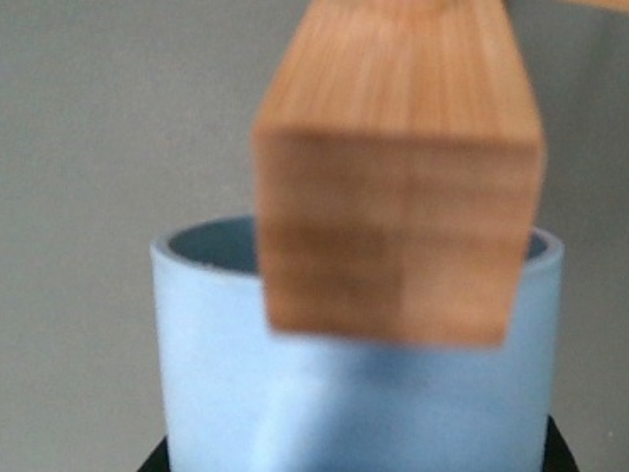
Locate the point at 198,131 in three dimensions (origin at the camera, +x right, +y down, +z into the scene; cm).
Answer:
(-7.6, -7.0, 44.8)

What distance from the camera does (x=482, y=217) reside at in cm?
5.9

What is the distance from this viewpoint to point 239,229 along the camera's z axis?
16.6cm

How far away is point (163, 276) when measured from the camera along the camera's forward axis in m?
0.110

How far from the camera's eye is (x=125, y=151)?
1.527 feet

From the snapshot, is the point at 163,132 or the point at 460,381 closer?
the point at 460,381

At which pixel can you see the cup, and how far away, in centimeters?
[359, 461], 9.9 centimeters

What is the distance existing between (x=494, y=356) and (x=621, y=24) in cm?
33.6

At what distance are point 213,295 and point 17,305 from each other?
523mm

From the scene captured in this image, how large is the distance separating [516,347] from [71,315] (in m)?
0.523

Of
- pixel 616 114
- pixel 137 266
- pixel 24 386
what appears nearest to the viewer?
pixel 616 114

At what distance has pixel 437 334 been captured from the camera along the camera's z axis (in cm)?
6.8

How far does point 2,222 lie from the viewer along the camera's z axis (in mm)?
519

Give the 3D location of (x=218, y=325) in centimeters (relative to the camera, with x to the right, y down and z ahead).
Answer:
(-1.4, 1.3, 10.1)

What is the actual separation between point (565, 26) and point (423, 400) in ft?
1.100

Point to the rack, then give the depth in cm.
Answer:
(401,146), 5.7 cm

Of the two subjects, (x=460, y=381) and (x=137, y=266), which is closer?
(x=460, y=381)

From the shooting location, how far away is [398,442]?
99mm

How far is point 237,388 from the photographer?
103mm
